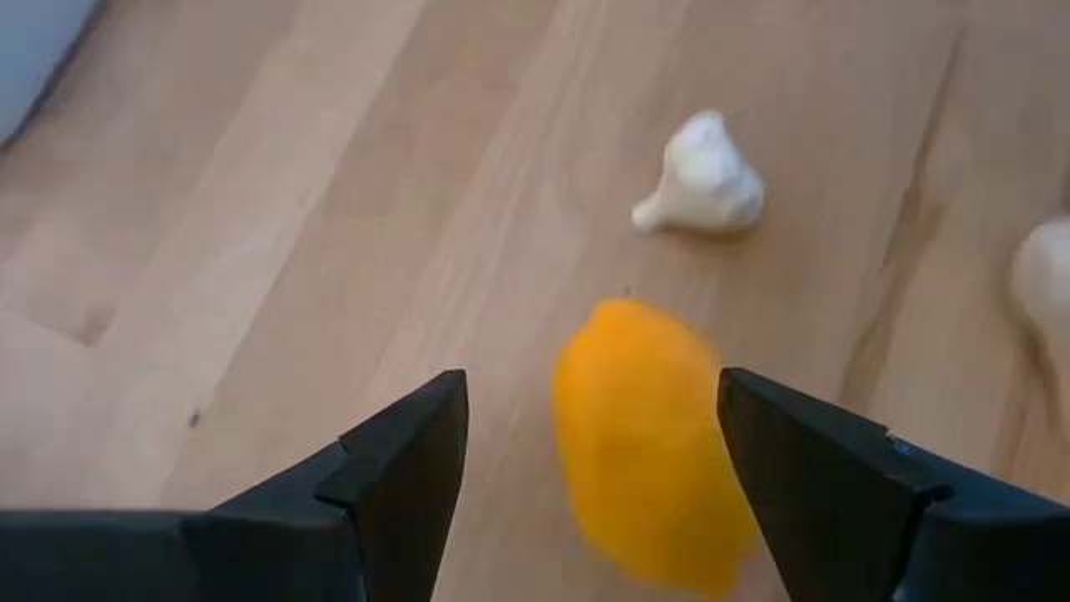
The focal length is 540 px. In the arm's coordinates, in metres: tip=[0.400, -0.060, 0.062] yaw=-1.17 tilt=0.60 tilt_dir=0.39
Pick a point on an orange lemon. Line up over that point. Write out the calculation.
Orange lemon: at (651, 443)
Where the gripper would land: (576, 412)
Error right in the picture ≈ 0.019 m
Error up in the picture ≈ -0.008 m
Picture right, in the arm's axes = (cos(yaw), sin(yaw)) = (cos(-1.17), sin(-1.17)) = (0.390, -0.921)
Picture up, in the arm's axes = (-sin(yaw), cos(yaw)) = (0.921, 0.390)
Move = error right × picture right + error up × picture up = 0.019 × (0.390, -0.921) + (-0.008) × (0.921, 0.390) = (0.000, -0.021) m
Target = tip + move = (0.400, -0.060) + (0.000, -0.021) = (0.400, -0.081) m
Distance to move = √(0.000² + (-0.021)²) = 0.021 m
Already lined up (within 0.02 m)? 0.021 ≥ 0.02, so no
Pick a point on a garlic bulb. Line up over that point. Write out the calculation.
Garlic bulb: at (703, 176)
Where the gripper would land: (576, 412)
Error right in the picture ≈ 0.037 m
Error up in the picture ≈ 0.067 m
Picture right, in the arm's axes = (cos(yaw), sin(yaw)) = (cos(-1.17), sin(-1.17)) = (0.390, -0.921)
Picture up, in the arm's axes = (-sin(yaw), cos(yaw)) = (0.921, 0.390)
Move = error right × picture right + error up × picture up = 0.037 × (0.390, -0.921) + 0.067 × (0.921, 0.390) = (0.076, -0.008) m
Target = tip + move = (0.400, -0.060) + (0.076, -0.008) = (0.476, -0.068) m
Distance to move = √(0.076² + (-0.008)²) = 0.076 m
Already lined up (within 0.02 m)? 0.076 ≥ 0.02, so no
